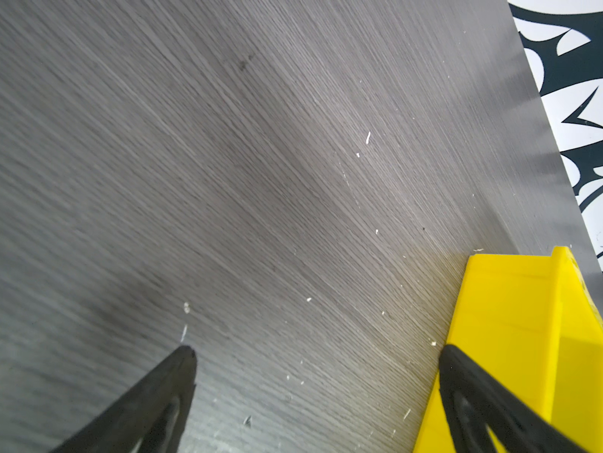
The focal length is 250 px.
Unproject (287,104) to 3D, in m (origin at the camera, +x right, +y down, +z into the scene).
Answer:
(-0.008, -0.070, 0.156)

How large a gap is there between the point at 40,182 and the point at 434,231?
0.258 m

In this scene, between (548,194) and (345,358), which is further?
(548,194)

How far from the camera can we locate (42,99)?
0.321ft

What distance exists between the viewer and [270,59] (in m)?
0.151

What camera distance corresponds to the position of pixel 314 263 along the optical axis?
0.523 feet

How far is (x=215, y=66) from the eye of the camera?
0.133 meters

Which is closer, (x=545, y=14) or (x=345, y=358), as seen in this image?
(x=345, y=358)

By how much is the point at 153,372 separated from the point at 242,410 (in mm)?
71

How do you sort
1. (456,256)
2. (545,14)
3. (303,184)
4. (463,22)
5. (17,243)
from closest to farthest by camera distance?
(17,243) < (303,184) < (456,256) < (463,22) < (545,14)

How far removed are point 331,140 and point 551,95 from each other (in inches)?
20.52

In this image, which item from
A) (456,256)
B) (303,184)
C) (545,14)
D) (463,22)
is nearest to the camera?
(303,184)

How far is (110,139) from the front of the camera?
108 millimetres

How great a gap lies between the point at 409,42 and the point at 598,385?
36.1 cm

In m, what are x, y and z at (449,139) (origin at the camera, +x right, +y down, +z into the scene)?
(0.151, -0.083, 0.254)

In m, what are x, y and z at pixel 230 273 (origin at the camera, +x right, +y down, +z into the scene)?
(-0.036, 0.023, 0.132)

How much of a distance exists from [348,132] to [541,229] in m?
0.406

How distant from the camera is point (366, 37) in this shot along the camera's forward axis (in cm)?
19.7

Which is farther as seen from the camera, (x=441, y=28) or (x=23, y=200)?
(x=441, y=28)

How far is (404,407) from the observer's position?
19.6cm

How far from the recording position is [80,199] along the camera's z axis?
102 millimetres

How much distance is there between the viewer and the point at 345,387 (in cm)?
16.7

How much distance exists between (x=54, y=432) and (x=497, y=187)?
1.351ft
